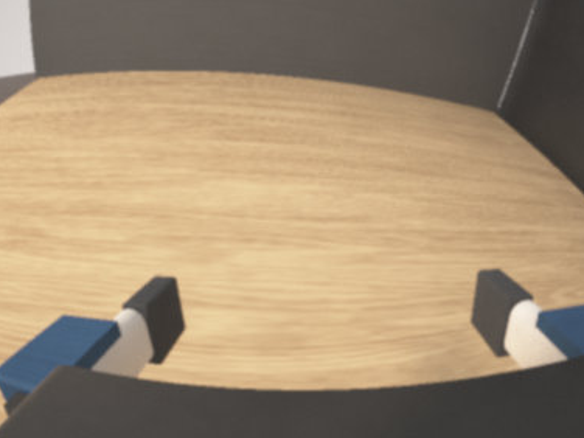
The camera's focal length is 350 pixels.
camera depth of the spot at pixel (247, 42) - 69.4 cm
range to the spot at pixel (274, 373) - 22.4 cm
depth at the spot at pixel (361, 216) - 37.2 cm
deeper of the spot at pixel (370, 260) and the spot at pixel (61, 64) - the spot at pixel (61, 64)
the spot at pixel (3, 107) distance from viewpoint - 53.5 cm
